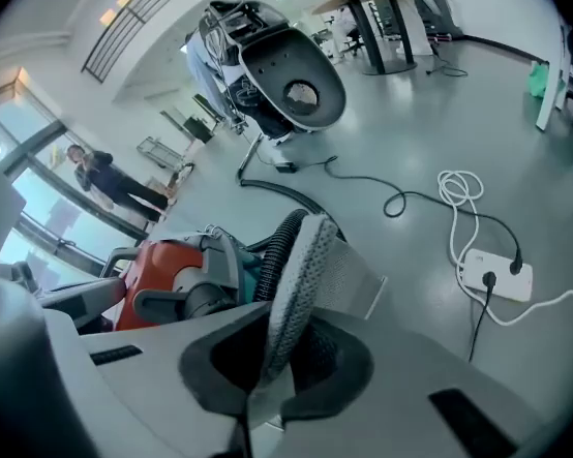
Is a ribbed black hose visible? Yes
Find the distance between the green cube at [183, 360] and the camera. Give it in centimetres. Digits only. Not in view
